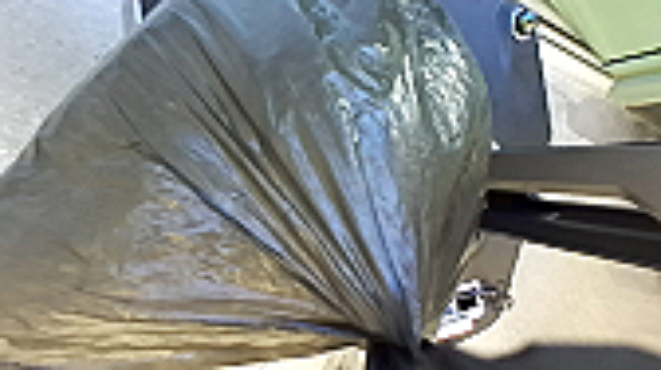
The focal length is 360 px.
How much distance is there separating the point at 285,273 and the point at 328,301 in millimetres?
18

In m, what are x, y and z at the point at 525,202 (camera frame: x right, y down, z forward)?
(0.153, 0.014, 0.280)

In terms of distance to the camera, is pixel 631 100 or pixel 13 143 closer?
pixel 13 143

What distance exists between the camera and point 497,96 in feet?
1.936

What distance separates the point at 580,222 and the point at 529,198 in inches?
1.70

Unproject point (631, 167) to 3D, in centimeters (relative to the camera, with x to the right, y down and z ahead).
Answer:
(17.0, -1.0, 20.1)

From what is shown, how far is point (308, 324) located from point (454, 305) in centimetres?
46.8

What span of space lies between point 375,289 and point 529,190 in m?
0.180

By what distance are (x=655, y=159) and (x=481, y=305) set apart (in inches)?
16.11

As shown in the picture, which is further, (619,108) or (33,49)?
(619,108)

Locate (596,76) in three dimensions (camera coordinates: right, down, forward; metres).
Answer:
(0.861, -0.352, 1.155)

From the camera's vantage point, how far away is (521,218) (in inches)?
10.62

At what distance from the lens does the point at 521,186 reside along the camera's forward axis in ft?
0.831

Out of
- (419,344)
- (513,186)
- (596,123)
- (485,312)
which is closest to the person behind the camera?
(419,344)

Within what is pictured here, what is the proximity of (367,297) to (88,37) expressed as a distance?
2.259 feet

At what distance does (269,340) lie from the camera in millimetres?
134

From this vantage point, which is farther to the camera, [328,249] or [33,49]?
[33,49]

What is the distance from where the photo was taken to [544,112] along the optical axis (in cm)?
63.5

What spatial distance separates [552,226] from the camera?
252 millimetres

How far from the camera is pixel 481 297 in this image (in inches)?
21.87

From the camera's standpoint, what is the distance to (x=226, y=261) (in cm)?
13.0

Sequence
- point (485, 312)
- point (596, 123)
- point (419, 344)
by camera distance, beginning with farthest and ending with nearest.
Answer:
point (596, 123), point (485, 312), point (419, 344)

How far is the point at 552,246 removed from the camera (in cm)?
25.1
